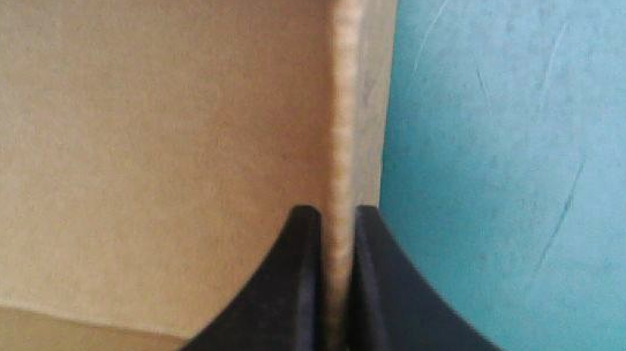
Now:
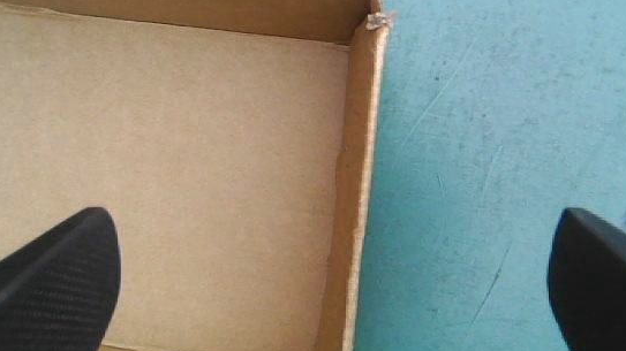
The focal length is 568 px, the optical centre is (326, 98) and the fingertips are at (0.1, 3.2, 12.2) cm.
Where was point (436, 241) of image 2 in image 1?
[480, 163]
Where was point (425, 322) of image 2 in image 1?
[472, 274]
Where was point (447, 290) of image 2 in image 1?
[500, 229]
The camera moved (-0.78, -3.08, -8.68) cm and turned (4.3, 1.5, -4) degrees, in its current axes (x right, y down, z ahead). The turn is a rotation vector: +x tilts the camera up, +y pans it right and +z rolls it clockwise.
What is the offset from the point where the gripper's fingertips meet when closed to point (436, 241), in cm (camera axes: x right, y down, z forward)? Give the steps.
Same point in image 1: (480, 163)
Lens distortion: small
Corrected for the turn = (480, 163) rotated by (-4.3, -1.5, 4) degrees = (460, 216)
Disparity in y = 216 - 241 = -25 px
Pixels from centre = 216 - 98 = 118 px
Depth = (focal length × move down - pixels from centre × move ahead) / disparity = (568 × (-3.08) - 118 × (-8.68)) / (-25) = (-1749.44 - (-1024.24)) / (-25) = -725.2 / (-25) = 29.0 cm
Right of the camera = (x - centre x) × depth / focal length = (436 - 326) × 29.0 / 568 = 5.6 cm
Down from the camera = (y - centre y) × depth / focal length = (241 - 98) × 29.0 / 568 = 7.3 cm
Offset = (right, down, depth) - fingertips = (5.6, 7.3, 29.0) - (0.1, 3.2, 12.2) = (5.5, 4.1, 16.8) cm
If I closed now, would that point be between the fingertips? no
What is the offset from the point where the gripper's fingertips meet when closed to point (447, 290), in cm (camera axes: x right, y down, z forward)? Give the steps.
Same point in image 1: (500, 229)
Lens distortion: small
Corrected for the turn = (500, 229) rotated by (-4.3, -1.5, 4) degrees = (476, 285)
Disparity in x = 476 - 447 = 29 px
Pixels from centre = 476 - 326 = 150 px
Depth = (focal length × move right - pixels from centre × move ahead) / disparity = (568 × (-0.78) - 150 × (-8.68)) / 29 = (-443.04 - (-1302)) / 29 = 858.96 / 29 = 29.6 cm
Right of the camera = (x - centre x) × depth / focal length = (447 - 326) × 29.6 / 568 = 6.3 cm
Down from the camera = (y - centre y) × depth / focal length = (290 - 98) × 29.6 / 568 = 10.0 cm
Offset = (right, down, depth) - fingertips = (6.3, 10.0, 29.6) - (0.1, 3.2, 12.2) = (6.2, 6.8, 17.4) cm
If I closed now, would that point be between the fingertips? no
